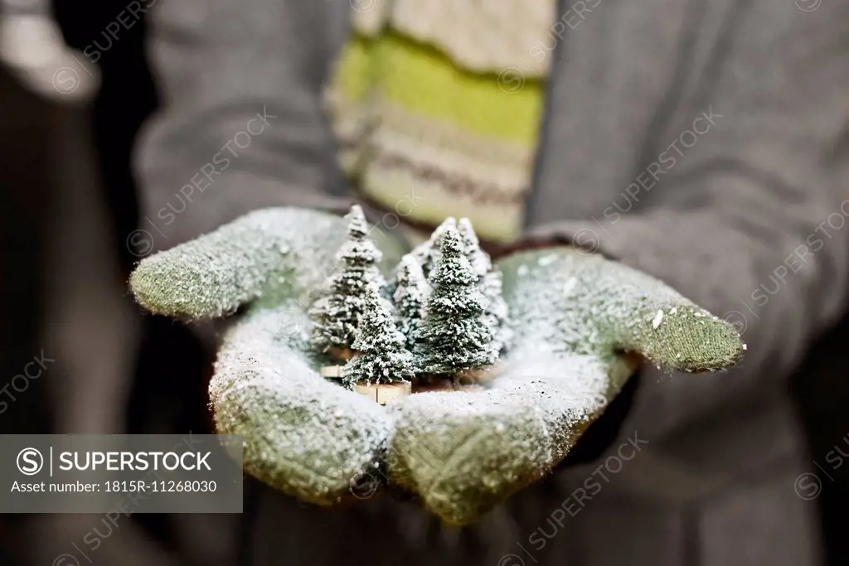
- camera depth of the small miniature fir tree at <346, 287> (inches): 18.2
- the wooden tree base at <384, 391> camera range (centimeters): 44.0
